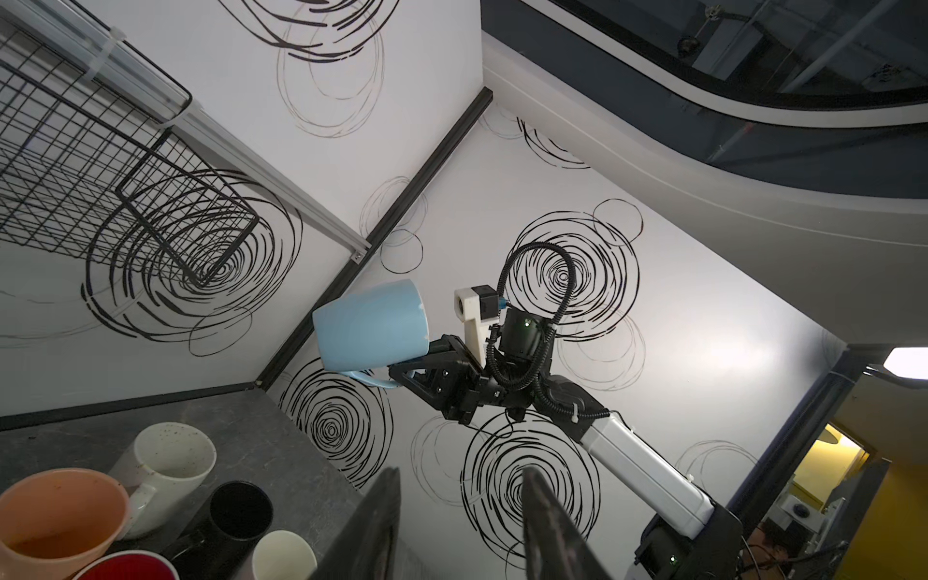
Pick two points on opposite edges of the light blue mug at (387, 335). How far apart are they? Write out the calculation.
Actual size ≈ 10.6 cm
Edge pixels: (319, 351), (427, 326)
Apparent size = √((427 − 319)² + (351 − 326)²) = 111 px
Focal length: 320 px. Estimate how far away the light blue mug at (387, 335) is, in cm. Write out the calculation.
Distance from the camera = focal length × actual size ÷ apparent size = 320 × 10.6 ÷ 111 = 30.6 cm
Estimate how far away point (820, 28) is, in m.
1.488
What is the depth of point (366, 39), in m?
0.507
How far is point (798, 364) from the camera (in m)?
0.717
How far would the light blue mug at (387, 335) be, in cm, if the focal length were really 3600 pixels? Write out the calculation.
Distance from the camera = focal length × actual size ÷ apparent size = 3600 × 10.6 ÷ 111 = 343.8 cm
